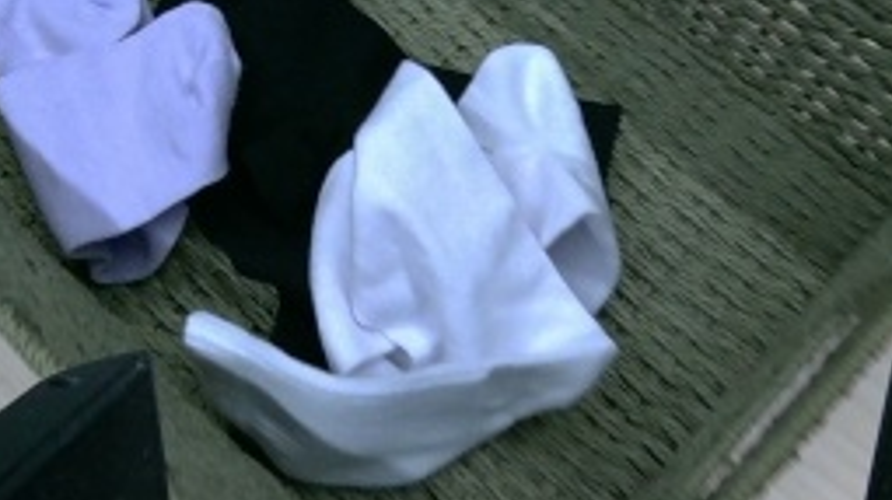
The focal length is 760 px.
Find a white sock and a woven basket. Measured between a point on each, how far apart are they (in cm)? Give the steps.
White sock: pixel (113, 110), depth ≈ 29.4 cm
Woven basket: pixel (851, 75), depth ≈ 27.4 cm
Difference across the image ≈ 27.6 cm
Depth difference = 29.4 − 27.4 = 2.0 cm
Total distance = √(difference across the image² + depth difference²) = √(27.6² + 2.0²) = 27.7 cm
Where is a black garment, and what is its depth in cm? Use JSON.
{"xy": [320, 57], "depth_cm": 30.6}
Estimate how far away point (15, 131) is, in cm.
28.7
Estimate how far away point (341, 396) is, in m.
0.23
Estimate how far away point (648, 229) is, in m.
0.31
